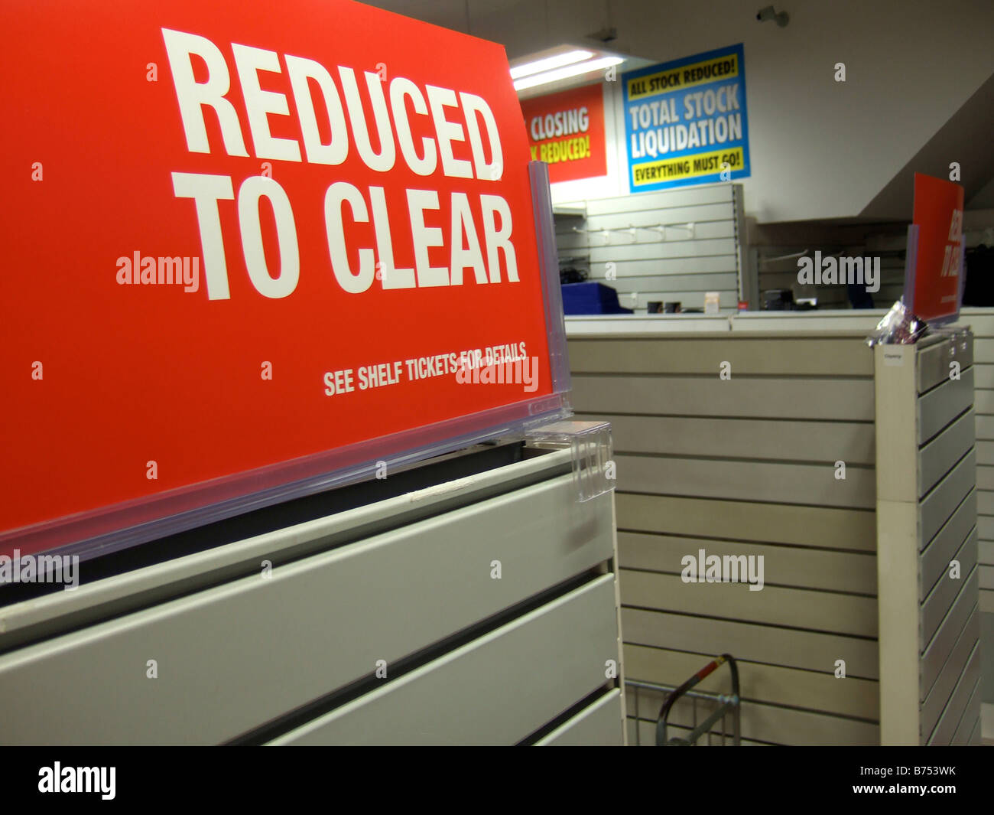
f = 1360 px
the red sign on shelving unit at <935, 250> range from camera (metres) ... 3.97
